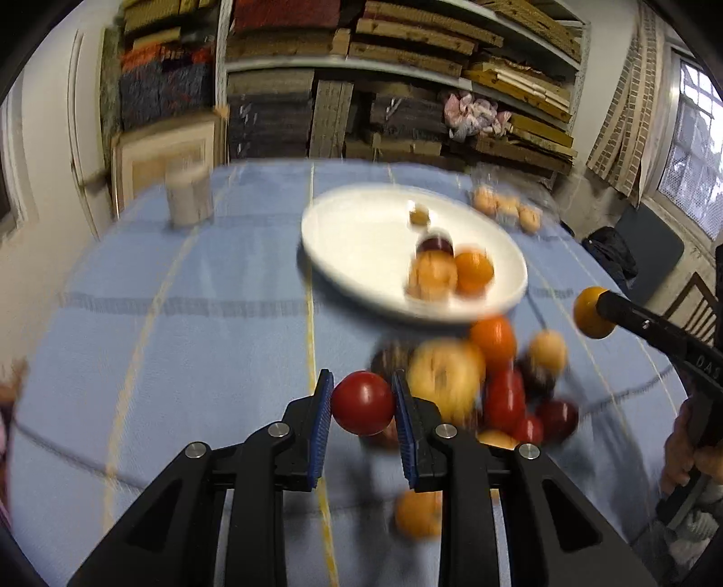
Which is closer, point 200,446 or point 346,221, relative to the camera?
point 200,446

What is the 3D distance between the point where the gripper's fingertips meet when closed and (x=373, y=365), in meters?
0.061

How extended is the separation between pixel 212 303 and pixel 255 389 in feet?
0.336

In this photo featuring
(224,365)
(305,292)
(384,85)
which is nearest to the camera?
(224,365)

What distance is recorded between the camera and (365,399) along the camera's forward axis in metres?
0.105

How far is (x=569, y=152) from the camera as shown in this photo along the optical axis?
1.102 meters

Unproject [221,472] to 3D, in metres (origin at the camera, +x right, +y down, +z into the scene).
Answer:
(-0.041, 0.047, 0.062)

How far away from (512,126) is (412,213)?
4.110 feet

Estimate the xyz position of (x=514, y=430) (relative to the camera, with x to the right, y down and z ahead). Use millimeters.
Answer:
(103, 83, 155)

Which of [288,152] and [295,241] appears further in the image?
[288,152]

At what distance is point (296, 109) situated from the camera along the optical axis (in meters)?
0.997

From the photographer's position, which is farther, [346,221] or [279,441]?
[346,221]

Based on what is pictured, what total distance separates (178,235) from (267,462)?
1.164 ft

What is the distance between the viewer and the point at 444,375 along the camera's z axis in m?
0.145

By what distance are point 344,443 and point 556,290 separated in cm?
34.0

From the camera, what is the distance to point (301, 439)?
0.254 feet

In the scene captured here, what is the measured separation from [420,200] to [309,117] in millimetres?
1020

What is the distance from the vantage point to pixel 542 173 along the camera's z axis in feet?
4.115

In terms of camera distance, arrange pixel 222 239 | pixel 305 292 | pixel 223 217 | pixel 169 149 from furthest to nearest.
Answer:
pixel 169 149
pixel 223 217
pixel 222 239
pixel 305 292

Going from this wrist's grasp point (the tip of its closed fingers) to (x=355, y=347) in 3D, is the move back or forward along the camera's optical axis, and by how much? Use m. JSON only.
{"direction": "forward", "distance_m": 0.089}

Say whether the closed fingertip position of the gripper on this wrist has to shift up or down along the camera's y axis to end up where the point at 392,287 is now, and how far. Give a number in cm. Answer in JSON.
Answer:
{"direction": "up", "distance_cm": 5.4}

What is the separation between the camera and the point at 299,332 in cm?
22.3

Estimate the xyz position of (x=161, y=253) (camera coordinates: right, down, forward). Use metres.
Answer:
(-0.249, -0.067, 0.274)

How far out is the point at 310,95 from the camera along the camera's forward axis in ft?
3.161

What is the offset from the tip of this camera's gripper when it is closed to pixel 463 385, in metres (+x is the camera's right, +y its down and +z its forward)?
(0.055, 0.008, 0.011)

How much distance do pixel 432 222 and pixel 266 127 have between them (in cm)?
110.7

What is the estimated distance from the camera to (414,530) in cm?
10.9
